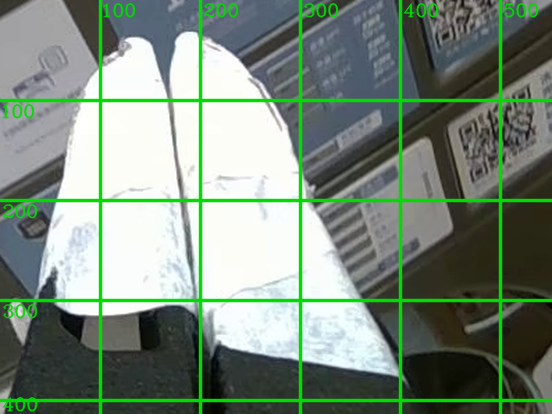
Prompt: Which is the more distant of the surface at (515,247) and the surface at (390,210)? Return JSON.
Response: {"result": "surface at (515,247)"}

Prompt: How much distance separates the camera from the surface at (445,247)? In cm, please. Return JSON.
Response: {"result_cm": 74.9}

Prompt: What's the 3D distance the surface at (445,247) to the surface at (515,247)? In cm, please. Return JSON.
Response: {"result_cm": 8.5}

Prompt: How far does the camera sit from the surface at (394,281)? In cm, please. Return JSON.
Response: {"result_cm": 73.8}

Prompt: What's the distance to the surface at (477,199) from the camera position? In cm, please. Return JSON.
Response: {"result_cm": 73.6}

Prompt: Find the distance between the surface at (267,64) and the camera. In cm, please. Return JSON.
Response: {"result_cm": 54.3}

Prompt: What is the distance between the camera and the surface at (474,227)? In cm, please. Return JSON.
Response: {"result_cm": 75.3}

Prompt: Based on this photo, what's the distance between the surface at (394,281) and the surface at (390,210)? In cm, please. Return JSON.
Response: {"result_cm": 7.8}

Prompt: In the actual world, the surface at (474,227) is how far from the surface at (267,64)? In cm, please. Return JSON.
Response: {"result_cm": 27.9}

